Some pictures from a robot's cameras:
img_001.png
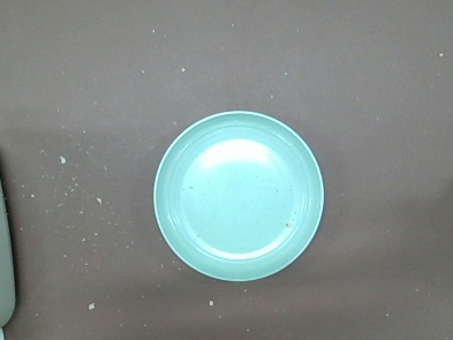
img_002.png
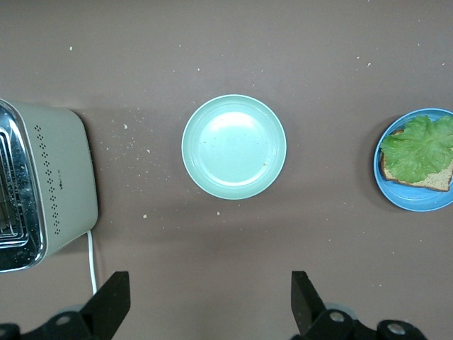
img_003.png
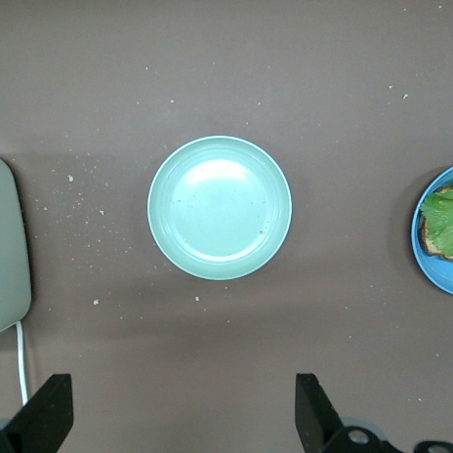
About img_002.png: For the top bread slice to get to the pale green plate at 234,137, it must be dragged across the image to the left.
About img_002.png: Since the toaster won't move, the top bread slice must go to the left in the image to meet it.
